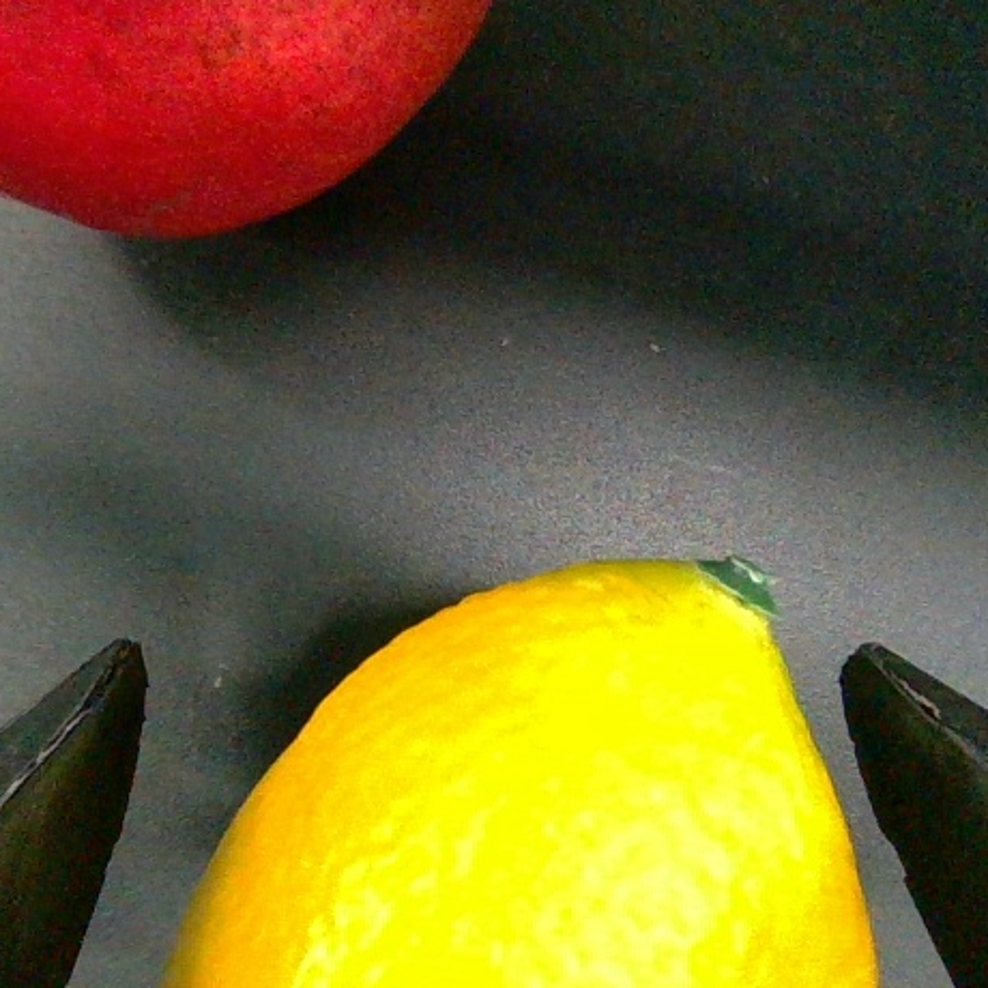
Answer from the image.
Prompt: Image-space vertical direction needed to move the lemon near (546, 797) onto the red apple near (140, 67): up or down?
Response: up

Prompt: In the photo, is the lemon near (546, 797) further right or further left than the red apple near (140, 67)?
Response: right

